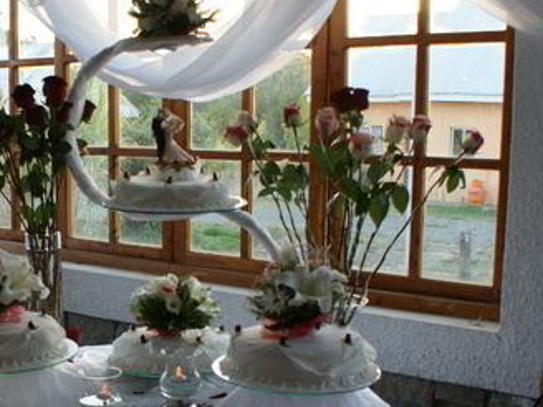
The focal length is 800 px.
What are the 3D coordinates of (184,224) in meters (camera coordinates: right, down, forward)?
(-0.33, 0.08, 2.95)

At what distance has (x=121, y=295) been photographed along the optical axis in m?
2.96

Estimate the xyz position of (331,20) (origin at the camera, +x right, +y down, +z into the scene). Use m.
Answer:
(0.19, -0.59, 2.60)

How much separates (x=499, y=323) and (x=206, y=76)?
1124 millimetres

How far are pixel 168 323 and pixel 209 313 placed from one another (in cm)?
11

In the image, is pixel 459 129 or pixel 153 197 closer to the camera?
pixel 153 197

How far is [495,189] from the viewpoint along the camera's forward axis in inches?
96.1

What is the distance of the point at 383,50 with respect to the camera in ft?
8.37

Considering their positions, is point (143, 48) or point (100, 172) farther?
point (100, 172)

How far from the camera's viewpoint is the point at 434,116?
2508mm

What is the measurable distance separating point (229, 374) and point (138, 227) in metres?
1.48

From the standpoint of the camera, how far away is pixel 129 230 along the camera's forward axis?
312cm

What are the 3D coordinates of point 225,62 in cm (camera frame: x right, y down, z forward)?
(-14, -43, 238)

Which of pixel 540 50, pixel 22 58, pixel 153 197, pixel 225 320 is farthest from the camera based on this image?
pixel 22 58

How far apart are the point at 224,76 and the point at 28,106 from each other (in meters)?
0.63

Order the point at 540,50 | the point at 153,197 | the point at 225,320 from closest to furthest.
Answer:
1. the point at 153,197
2. the point at 540,50
3. the point at 225,320

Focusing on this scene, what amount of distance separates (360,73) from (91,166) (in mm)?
1175

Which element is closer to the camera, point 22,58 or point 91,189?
point 91,189

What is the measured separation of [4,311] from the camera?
6.05ft

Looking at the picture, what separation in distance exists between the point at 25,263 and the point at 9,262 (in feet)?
0.13

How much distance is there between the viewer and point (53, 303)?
2229mm

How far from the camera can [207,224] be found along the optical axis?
2954mm

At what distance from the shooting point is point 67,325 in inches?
126
